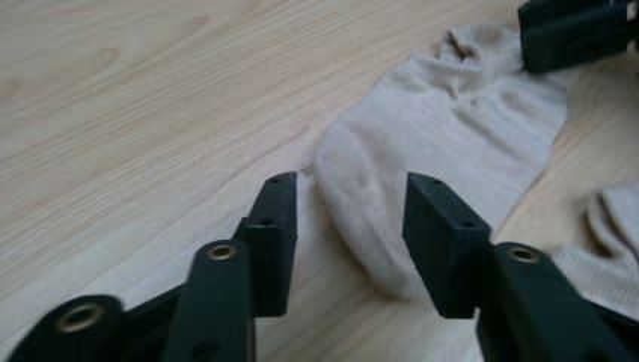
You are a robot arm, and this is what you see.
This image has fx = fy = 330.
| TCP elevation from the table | 0.7in |
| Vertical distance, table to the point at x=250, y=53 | 0.0in |
